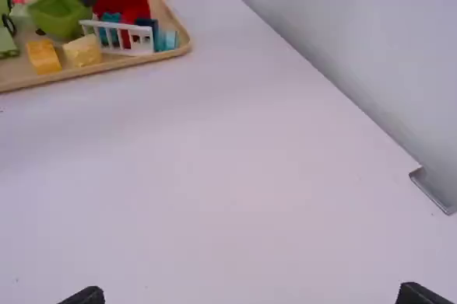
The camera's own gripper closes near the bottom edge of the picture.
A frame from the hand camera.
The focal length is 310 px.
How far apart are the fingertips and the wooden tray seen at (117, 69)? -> Around 44.5 centimeters, I'd say.
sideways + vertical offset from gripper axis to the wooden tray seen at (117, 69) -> Move 19.4 centimeters to the left and 3.9 centimeters up.
